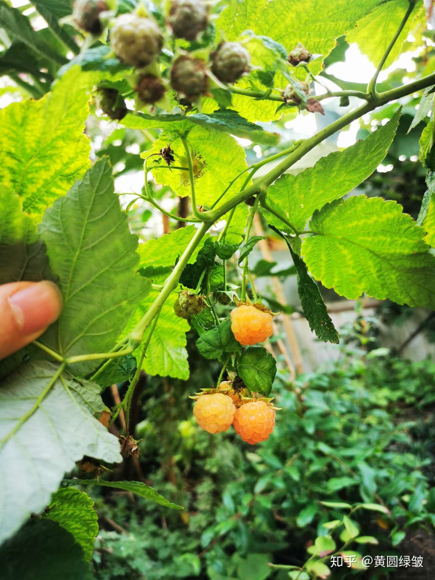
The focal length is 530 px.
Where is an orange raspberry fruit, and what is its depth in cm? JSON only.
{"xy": [254, 421], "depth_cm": 21.6}
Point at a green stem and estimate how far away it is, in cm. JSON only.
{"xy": [246, 239], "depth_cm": 23.2}
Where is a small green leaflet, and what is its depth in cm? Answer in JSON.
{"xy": [91, 267], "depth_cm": 18.0}
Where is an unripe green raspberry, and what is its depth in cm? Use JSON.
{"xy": [136, 39], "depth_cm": 14.3}
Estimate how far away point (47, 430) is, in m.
0.166
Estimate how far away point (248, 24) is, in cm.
23.4
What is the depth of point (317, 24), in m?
0.238
